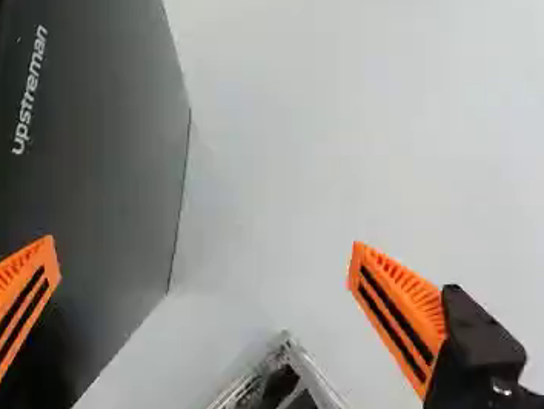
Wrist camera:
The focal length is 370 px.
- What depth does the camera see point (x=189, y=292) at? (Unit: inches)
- 34.8 in.
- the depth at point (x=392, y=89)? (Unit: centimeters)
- 100.4 cm.
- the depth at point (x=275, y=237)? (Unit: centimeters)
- 92.7 cm.
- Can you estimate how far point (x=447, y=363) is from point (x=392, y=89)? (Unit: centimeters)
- 97.8 cm.
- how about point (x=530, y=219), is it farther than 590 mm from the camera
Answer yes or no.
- Yes.
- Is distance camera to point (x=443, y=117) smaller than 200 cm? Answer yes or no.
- Yes.
